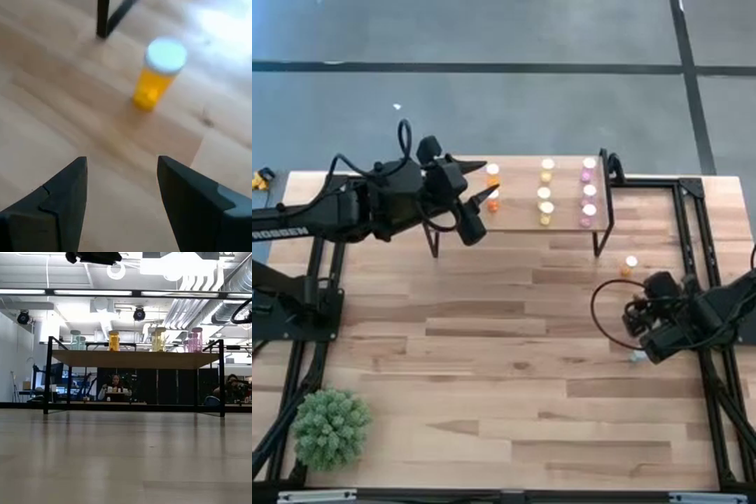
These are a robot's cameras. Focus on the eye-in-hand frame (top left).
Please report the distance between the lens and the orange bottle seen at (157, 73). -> approx. 14.5 cm
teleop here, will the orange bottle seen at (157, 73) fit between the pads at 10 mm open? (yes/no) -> no
